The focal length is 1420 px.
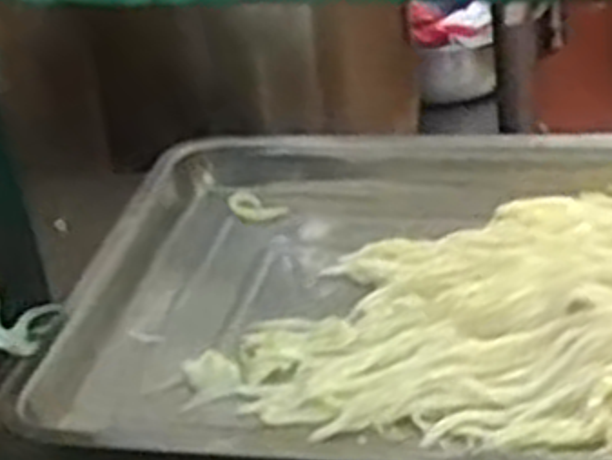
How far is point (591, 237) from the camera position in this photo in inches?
34.89

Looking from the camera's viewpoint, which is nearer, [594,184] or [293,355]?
[293,355]

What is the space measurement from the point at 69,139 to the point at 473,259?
333 mm

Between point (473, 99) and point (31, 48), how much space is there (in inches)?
37.49

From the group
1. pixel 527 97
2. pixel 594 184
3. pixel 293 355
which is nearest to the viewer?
pixel 293 355

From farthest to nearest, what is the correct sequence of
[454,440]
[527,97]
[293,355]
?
[527,97] > [293,355] > [454,440]

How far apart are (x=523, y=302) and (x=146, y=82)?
14.00 inches

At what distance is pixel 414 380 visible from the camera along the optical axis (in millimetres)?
810

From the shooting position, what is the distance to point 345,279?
36.47 inches

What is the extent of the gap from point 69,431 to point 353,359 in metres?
0.169

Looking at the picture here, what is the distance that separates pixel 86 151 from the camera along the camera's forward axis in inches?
42.37

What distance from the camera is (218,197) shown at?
1.020m

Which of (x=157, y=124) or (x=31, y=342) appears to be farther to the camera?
(x=157, y=124)

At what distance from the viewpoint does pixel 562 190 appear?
37.68 inches

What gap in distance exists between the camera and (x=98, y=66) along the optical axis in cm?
101.1

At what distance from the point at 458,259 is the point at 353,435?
16.6 cm

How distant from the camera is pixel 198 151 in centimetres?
104.0

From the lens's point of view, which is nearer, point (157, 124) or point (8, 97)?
point (8, 97)

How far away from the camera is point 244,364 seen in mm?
857

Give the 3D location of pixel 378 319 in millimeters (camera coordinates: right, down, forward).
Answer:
(45, 55, 874)

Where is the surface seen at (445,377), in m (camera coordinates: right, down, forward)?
(0.080, 0.084, 0.809)

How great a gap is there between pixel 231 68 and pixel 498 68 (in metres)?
0.772

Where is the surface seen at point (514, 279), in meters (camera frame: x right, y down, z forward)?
(0.128, 0.030, 0.863)
